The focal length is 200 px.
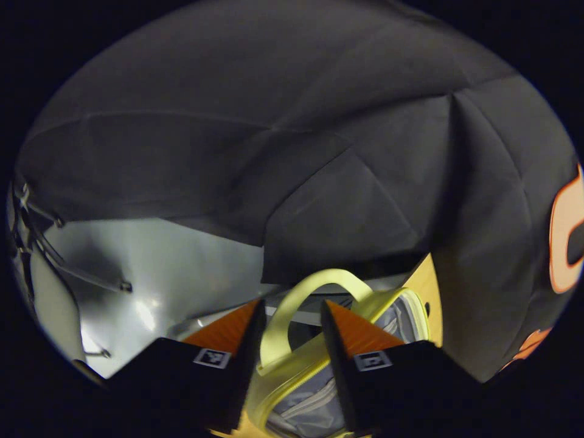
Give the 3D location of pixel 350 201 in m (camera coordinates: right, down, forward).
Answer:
(0.184, -0.062, 0.590)

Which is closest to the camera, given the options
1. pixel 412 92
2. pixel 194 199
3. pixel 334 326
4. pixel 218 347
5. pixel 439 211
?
pixel 218 347

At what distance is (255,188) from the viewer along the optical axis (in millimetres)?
616

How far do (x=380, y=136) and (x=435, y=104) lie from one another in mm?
197

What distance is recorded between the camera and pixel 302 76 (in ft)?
0.753

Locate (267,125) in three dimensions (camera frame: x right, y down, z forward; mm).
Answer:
(-50, -210, 343)

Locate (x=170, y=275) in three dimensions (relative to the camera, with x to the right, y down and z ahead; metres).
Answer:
(-0.578, 0.300, 0.759)

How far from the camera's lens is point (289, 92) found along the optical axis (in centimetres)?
26.4

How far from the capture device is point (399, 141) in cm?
41.8

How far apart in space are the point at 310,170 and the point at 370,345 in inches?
21.57

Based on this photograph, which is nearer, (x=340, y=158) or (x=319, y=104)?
(x=319, y=104)

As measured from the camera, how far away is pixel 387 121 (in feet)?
1.270

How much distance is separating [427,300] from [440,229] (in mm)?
244

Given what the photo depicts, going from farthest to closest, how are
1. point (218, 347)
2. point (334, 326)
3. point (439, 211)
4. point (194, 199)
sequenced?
1. point (194, 199)
2. point (439, 211)
3. point (334, 326)
4. point (218, 347)

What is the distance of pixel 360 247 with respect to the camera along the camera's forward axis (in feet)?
2.099

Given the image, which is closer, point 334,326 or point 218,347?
point 218,347

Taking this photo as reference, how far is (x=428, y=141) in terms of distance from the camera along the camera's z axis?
37.4 cm

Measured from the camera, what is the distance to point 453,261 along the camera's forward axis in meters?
0.421

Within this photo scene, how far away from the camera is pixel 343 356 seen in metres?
0.064

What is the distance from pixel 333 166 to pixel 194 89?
17.36 inches

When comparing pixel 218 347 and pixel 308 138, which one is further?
pixel 308 138

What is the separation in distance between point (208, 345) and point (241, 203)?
670 mm

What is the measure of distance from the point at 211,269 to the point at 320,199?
64.9 cm
